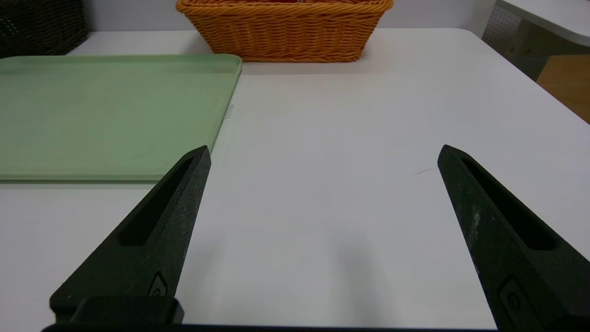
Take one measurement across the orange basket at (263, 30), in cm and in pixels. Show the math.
Real span ~ 24.2 cm
Edge pixels: (198, 31), (372, 31)
Apparent span = 372 - 198 = 174 px
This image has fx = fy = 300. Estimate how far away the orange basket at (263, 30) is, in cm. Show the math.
Depth = focal length * real span / apparent span = 300 * 24.2 / 174 = 41.7 cm
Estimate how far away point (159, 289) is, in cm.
7.2
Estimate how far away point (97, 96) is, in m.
0.38
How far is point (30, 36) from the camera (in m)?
0.44
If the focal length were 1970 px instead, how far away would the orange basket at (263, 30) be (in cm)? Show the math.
Depth = focal length * real span / apparent span = 1970 * 24.2 / 174 = 274.0 cm
